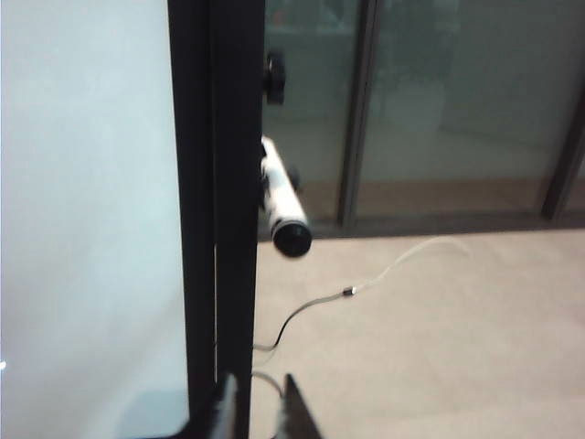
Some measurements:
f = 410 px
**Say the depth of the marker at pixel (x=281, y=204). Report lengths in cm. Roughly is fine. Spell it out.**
seventeen centimetres

